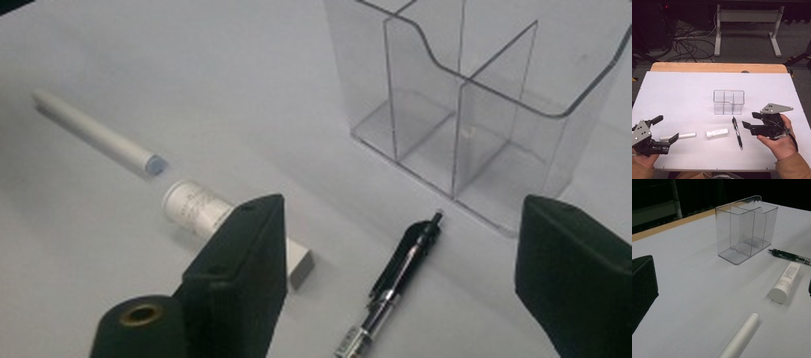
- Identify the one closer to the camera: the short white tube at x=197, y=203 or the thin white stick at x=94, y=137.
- The short white tube.
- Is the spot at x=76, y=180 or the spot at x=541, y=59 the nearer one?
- The spot at x=541, y=59.
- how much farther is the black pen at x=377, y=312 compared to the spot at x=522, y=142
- 3.0 cm.
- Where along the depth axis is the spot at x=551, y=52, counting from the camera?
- 20.4 cm.
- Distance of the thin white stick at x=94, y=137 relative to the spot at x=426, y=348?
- 25.8 cm.
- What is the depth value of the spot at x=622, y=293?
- 6.0 cm.
